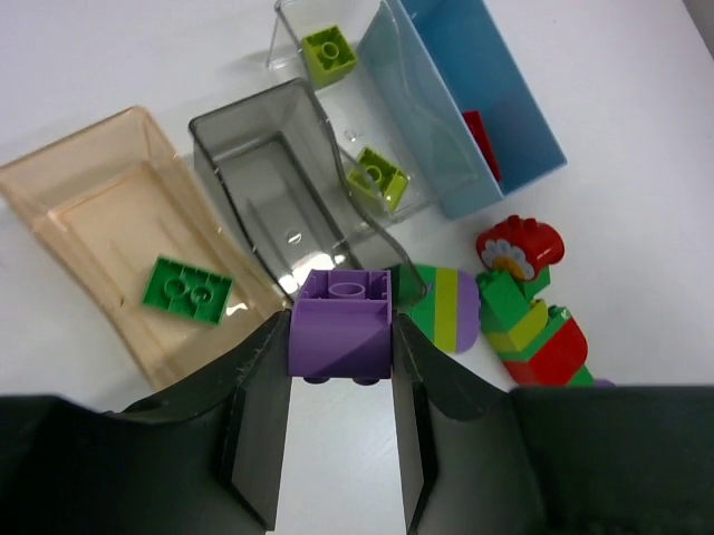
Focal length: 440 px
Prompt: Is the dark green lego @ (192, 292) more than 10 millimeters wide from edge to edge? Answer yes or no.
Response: yes

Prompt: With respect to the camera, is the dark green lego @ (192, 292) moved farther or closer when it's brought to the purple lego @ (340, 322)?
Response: closer

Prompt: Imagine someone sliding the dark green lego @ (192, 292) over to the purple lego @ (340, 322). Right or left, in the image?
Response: right

